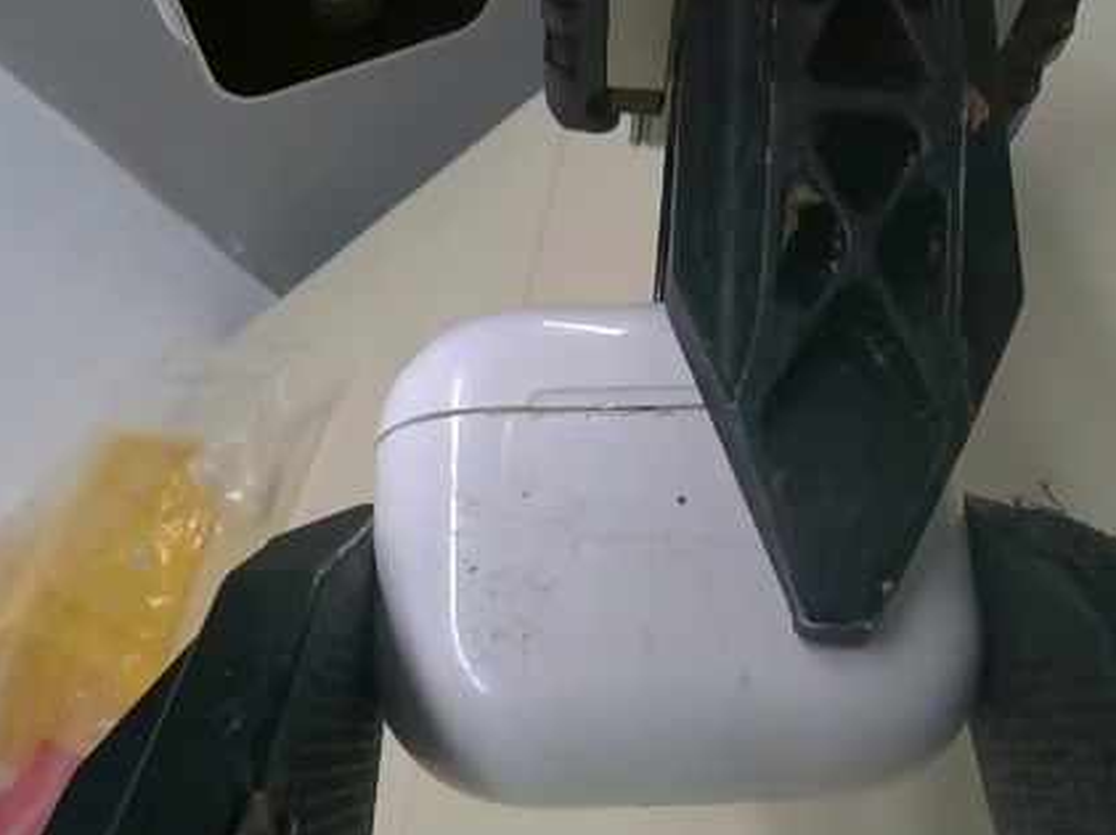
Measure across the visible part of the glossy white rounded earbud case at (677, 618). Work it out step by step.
Real size ≈ 4.0 cm
Opposite edges: (669, 326), (683, 802)
Size in the image = √((683 − 669)² + (802 − 326)²) = 476 px
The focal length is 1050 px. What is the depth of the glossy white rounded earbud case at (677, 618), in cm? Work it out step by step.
Depth = focal length × real size ÷ size in the image = 1050 × 4.0 ÷ 476 = 8.8 cm
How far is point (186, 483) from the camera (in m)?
0.530
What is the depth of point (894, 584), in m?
0.078
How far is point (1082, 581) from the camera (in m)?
0.075
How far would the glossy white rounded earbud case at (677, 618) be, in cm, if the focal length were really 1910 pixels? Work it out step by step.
Depth = focal length × real size ÷ size in the image = 1910 × 4.0 ÷ 476 = 16.1 cm
